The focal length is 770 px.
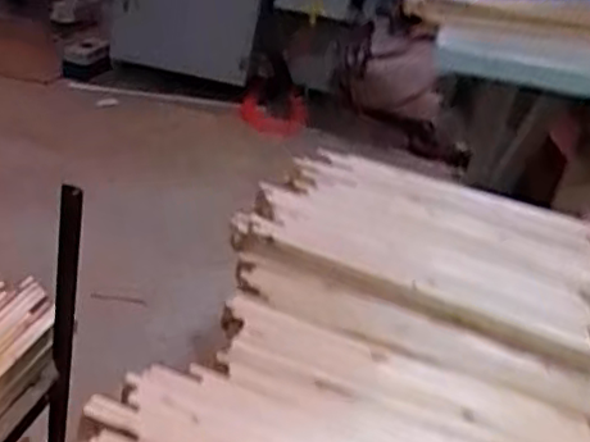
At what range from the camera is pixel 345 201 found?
4.332 ft

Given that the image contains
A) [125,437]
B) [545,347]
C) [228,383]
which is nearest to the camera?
[125,437]

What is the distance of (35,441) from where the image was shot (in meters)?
1.45

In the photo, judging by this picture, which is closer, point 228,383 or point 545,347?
point 228,383

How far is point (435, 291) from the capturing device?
115.9cm

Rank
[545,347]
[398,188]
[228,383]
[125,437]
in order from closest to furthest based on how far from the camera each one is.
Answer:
[125,437] < [228,383] < [545,347] < [398,188]

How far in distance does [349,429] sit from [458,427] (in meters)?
0.14

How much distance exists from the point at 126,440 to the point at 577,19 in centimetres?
179.7

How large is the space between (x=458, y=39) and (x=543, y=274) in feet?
2.99

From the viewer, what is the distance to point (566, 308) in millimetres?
1206

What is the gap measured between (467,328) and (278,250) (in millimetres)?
290

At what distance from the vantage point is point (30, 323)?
4.556ft

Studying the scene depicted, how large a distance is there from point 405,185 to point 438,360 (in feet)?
1.70

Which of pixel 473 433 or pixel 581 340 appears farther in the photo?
pixel 581 340

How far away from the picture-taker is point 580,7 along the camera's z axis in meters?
2.22

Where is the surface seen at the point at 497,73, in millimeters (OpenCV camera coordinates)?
(466, -339, 2076)

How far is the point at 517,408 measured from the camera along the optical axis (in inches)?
39.26

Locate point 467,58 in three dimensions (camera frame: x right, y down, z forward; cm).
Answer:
(38.8, -36.9, 202.4)

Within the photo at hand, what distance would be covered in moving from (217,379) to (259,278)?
0.28m

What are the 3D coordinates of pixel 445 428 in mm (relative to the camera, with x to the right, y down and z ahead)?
(173, 245, 931)

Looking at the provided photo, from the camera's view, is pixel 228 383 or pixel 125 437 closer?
pixel 125 437

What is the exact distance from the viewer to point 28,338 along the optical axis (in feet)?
4.33

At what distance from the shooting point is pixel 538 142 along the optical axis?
225.6 cm
